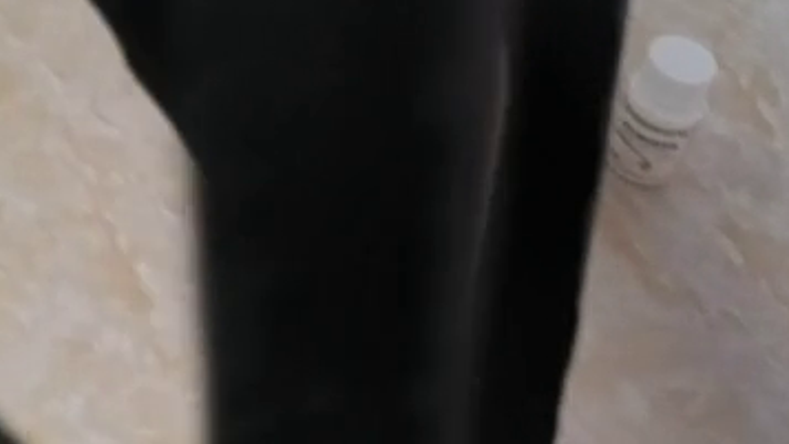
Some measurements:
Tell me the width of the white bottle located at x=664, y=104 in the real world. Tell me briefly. Maybe 0.031 meters.
